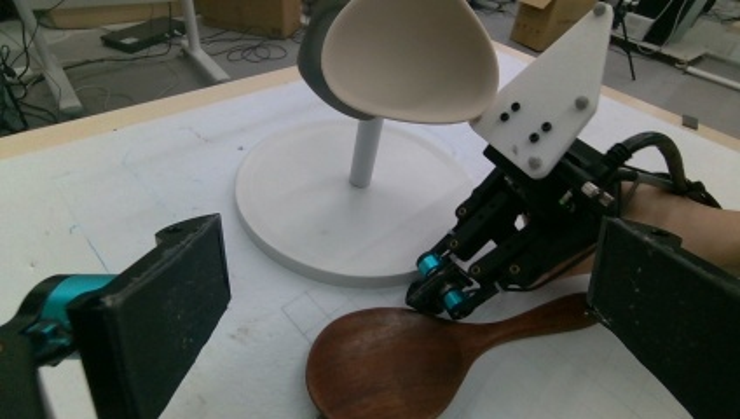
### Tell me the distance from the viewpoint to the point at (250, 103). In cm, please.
43.0cm

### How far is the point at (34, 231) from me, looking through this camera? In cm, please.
26.8cm

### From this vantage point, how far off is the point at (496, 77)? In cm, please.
19.2cm

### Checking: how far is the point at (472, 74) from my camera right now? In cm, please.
19.3cm

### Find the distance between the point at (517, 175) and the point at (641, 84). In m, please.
2.927m

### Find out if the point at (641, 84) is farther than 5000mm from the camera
no

